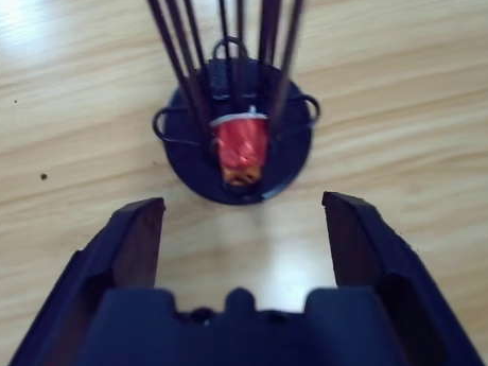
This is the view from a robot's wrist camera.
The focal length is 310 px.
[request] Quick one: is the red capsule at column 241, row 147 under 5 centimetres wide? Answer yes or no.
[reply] yes
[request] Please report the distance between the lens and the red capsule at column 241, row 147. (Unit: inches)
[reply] 7.1
